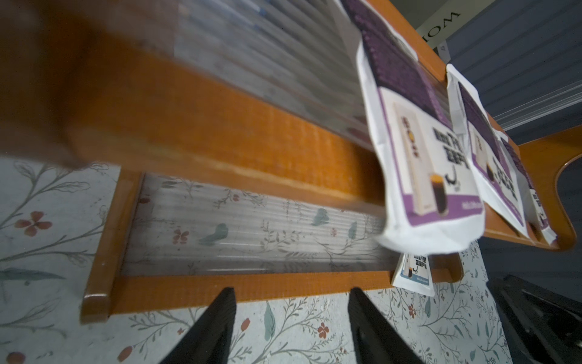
range to the spot at (388,233) = 0.053 m
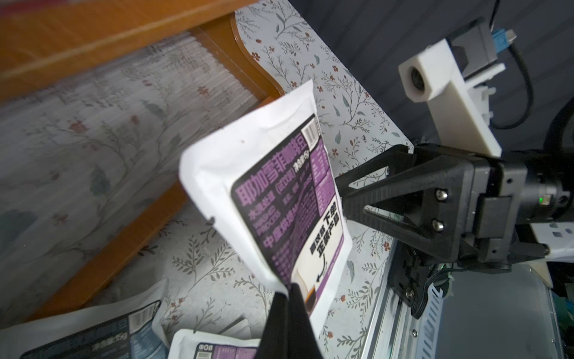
range to the spot at (311,142) = 0.107 m
